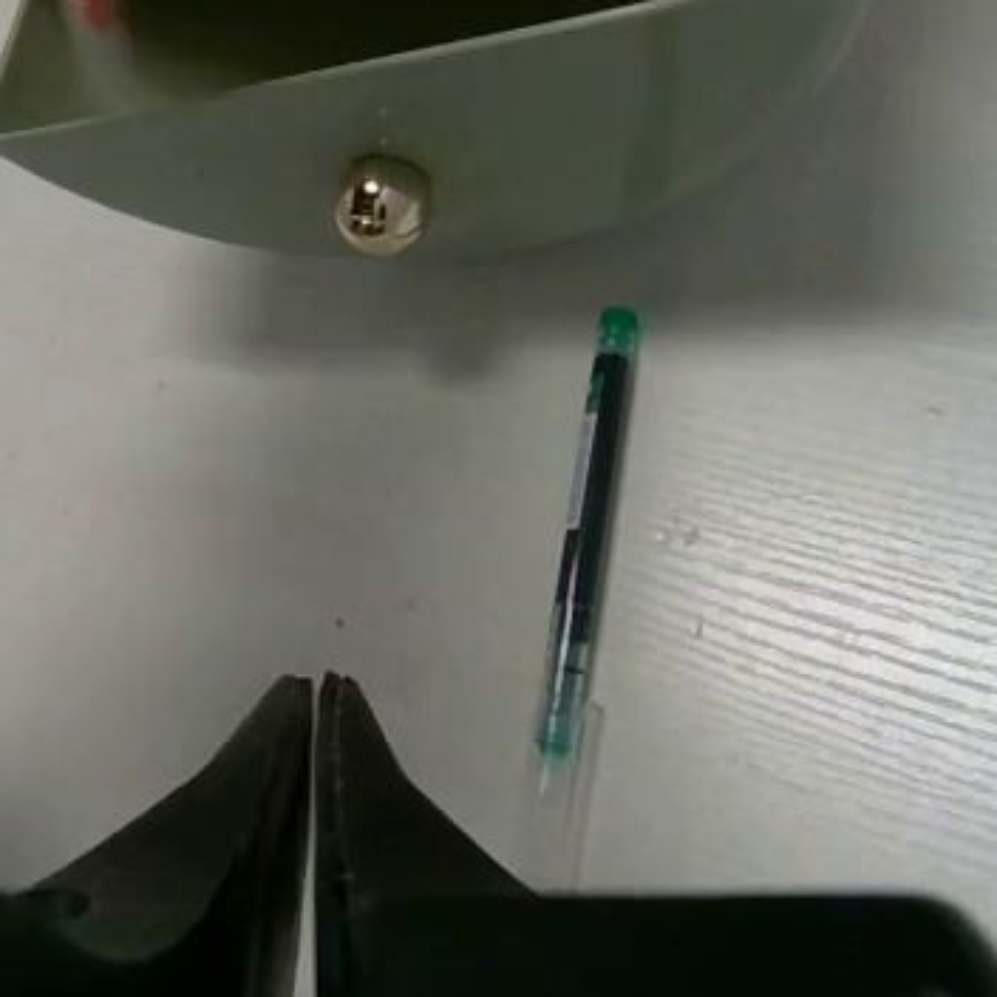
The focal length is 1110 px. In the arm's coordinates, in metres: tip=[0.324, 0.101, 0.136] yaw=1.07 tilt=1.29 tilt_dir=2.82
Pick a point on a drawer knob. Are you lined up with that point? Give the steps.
Drawer knob: at (383, 199)
Going straight down, the gripper lands at: (623, 818)
Error right in the picture ≈ -0.022 m
Error up in the picture ≈ 0.130 m
Picture right, in the arm's axes = (cos(yaw), sin(yaw)) = (cos(1.07), sin(1.07)) = (0.480, 0.877)
Picture up, in the arm's axes = (-sin(yaw), cos(yaw)) = (-0.877, 0.480)
Move = error right × picture right + error up × picture up = -0.022 × (0.480, 0.877) + 0.130 × (-0.877, 0.480) = (-0.125, 0.043) m
Goal = tip + move = (0.324, 0.101) + (-0.125, 0.043) = (0.199, 0.144) m
Distance to move = √((-0.125)² + 0.043²) = 0.132 m
Lined up (within 0.02 m)? 0.132 ≥ 0.02, so no
